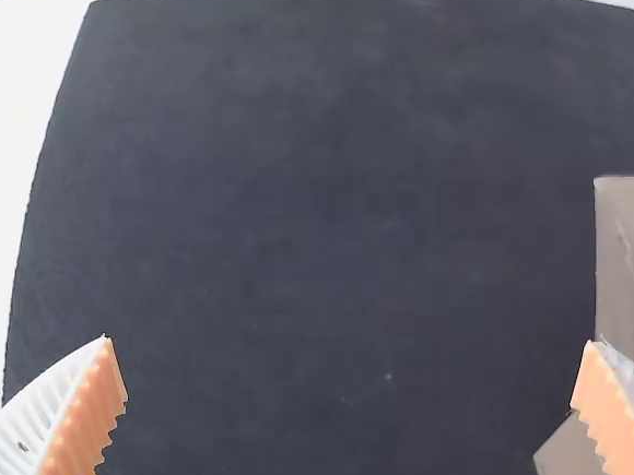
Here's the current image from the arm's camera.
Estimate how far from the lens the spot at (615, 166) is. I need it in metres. 0.584
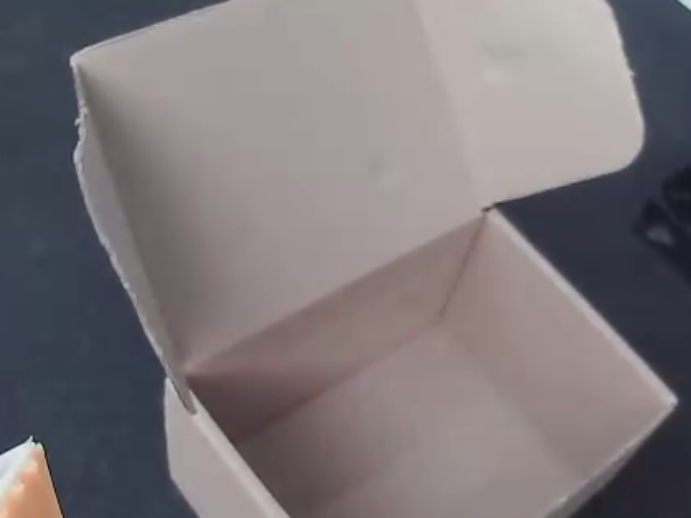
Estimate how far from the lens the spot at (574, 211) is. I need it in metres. 0.565
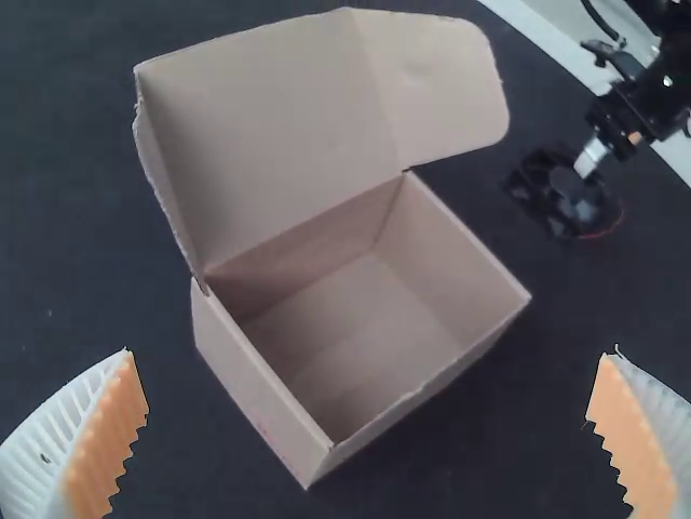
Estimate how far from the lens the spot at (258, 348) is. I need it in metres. 0.410
